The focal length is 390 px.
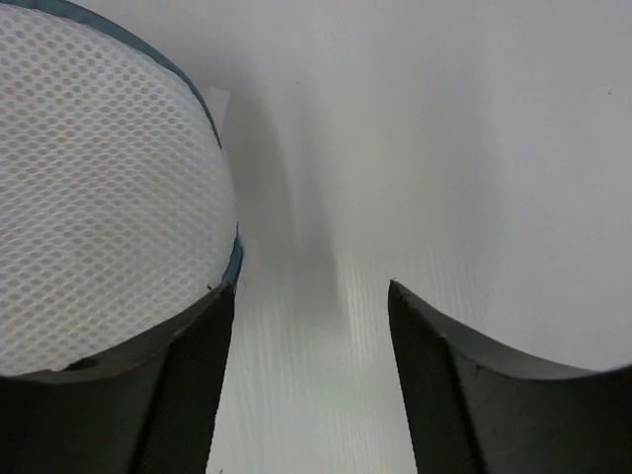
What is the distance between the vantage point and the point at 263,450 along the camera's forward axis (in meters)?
0.226

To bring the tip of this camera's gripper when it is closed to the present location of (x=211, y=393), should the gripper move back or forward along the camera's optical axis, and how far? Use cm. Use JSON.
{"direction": "back", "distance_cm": 3.2}

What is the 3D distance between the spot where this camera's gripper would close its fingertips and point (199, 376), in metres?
0.056

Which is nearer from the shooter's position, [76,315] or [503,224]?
[76,315]

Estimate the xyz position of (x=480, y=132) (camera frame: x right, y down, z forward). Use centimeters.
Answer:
(10.5, -6.6, 24.2)

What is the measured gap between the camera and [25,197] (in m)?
0.155

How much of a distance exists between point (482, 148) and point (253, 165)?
143 millimetres

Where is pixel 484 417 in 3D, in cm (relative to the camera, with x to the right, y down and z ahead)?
(2.9, 3.1, 6.6)

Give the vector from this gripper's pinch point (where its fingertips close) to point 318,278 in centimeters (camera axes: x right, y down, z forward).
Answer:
(0.4, 0.4, 8.2)

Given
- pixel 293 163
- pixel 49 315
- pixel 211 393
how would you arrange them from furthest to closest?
pixel 293 163 > pixel 49 315 > pixel 211 393

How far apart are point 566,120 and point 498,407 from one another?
253 millimetres

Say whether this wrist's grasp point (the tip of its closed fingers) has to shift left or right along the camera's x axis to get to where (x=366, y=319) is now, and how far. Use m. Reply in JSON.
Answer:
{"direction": "right", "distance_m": 0.034}

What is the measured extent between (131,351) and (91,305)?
8.6 centimetres

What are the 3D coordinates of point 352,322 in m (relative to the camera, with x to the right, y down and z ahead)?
(0.023, 0.051, 0.232)

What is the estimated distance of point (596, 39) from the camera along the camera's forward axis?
25.1 centimetres

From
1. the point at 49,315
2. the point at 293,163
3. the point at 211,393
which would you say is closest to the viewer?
the point at 211,393

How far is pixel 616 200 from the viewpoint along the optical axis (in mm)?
250

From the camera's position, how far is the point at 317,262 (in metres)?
0.231

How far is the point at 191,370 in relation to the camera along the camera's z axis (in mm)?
98

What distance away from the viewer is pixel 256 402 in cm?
22.6

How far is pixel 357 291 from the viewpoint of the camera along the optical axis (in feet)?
0.764

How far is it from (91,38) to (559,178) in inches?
10.56

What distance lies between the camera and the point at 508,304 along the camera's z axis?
0.241 metres

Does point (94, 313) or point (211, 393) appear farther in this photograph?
point (94, 313)

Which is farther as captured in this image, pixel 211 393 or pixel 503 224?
pixel 503 224

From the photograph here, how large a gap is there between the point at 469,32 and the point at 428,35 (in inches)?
1.08

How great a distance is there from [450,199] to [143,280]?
0.590ft
